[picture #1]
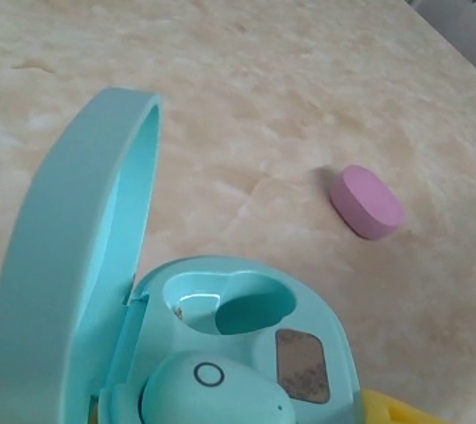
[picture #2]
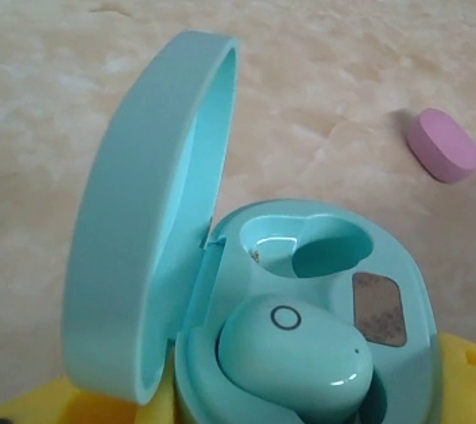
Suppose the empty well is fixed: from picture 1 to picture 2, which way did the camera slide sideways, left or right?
Left
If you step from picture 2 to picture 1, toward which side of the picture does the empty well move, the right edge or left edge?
Left edge
